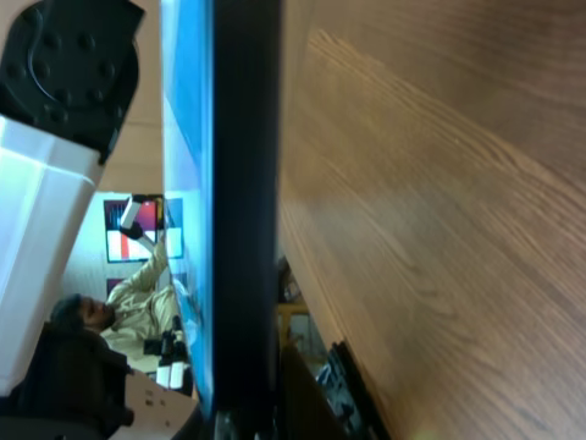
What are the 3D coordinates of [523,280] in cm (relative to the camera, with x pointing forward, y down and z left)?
(32.4, 4.8, -18.3)

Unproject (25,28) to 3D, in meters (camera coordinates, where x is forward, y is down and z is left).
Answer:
(0.173, -0.087, 0.122)

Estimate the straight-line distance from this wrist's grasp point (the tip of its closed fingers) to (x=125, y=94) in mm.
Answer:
167

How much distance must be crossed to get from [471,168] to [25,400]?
1.323ft

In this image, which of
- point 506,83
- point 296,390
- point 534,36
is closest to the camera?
point 296,390

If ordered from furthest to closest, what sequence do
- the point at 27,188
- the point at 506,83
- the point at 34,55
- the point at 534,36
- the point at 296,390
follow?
the point at 506,83, the point at 534,36, the point at 27,188, the point at 34,55, the point at 296,390

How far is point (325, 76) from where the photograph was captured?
66.1 cm

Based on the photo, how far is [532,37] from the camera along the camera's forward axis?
315mm

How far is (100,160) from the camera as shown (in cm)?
21.3

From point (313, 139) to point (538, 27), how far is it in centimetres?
42.9

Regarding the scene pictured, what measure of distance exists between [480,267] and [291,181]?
0.50 metres

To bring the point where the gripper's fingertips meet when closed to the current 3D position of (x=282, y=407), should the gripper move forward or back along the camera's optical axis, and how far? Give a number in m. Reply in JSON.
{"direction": "back", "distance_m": 0.030}

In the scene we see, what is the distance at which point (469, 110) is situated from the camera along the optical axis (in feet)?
1.23

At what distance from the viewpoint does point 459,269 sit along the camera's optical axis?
0.39m

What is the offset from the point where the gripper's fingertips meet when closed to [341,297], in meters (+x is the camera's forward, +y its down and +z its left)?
(0.519, 0.084, -0.077)

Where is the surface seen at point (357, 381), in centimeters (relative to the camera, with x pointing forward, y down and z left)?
(54.9, 22.2, -8.7)

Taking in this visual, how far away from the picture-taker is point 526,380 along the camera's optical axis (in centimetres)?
32.1

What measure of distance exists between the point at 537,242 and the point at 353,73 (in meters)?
0.36

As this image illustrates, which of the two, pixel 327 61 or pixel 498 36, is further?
pixel 327 61

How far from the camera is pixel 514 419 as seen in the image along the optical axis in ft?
1.09

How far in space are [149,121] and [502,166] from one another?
630 mm

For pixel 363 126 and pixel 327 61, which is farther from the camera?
pixel 327 61

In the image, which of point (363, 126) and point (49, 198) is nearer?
point (49, 198)

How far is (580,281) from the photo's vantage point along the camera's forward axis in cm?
28.3

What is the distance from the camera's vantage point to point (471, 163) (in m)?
0.37

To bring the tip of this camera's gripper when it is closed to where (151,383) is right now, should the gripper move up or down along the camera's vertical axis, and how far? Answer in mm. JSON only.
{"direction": "down", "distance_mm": 115}

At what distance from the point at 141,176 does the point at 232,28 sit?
0.83 m
